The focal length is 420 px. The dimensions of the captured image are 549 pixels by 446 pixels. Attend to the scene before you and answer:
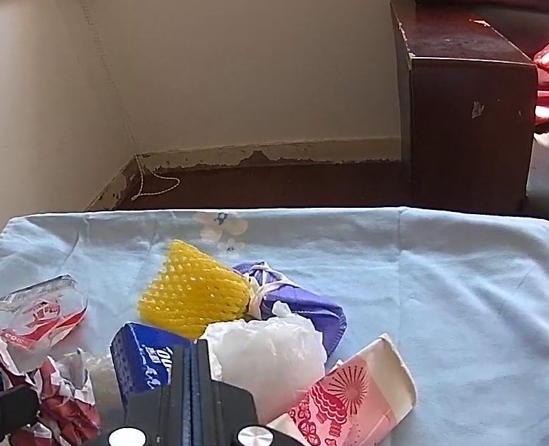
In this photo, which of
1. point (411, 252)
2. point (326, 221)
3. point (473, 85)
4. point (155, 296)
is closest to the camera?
point (155, 296)

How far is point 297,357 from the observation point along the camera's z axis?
0.19m

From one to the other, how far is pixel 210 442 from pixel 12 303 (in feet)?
0.88

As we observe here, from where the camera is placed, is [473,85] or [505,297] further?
[473,85]

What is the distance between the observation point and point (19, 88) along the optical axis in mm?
956

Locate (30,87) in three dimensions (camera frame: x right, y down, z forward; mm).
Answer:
(-656, -392, 993)

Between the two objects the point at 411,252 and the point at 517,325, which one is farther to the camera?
the point at 411,252

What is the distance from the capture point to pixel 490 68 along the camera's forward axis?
1.523 ft

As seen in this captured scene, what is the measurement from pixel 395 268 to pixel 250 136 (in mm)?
1185

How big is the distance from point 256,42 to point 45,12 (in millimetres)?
647

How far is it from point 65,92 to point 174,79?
1.177ft

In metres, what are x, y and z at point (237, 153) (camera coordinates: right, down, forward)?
(-0.124, -0.242, 1.461)

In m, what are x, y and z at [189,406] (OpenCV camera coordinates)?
(-0.019, 0.043, 0.092)

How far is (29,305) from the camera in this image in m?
0.27

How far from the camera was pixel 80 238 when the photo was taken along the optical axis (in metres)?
0.38

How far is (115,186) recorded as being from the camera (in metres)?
1.40

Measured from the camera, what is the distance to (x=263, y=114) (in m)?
1.36

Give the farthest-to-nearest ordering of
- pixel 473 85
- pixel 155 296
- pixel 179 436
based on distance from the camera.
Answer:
1. pixel 473 85
2. pixel 155 296
3. pixel 179 436

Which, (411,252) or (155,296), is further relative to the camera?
(411,252)

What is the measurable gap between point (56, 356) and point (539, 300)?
0.34m

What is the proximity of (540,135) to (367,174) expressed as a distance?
2.312 feet

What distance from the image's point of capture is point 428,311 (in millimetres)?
262

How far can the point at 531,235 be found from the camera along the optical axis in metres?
0.28
